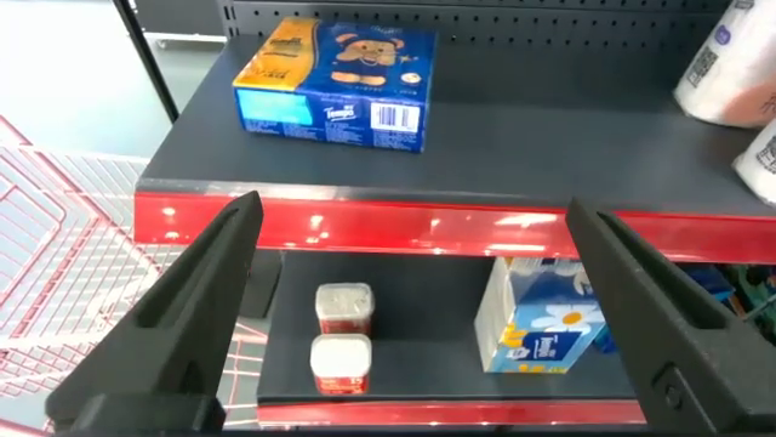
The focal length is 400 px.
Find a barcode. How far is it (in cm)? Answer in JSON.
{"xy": [391, 119], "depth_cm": 32.7}
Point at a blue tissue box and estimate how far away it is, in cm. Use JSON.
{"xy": [334, 79], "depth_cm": 33.0}
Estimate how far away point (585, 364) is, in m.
0.668
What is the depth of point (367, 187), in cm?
31.1
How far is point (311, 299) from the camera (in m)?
0.741
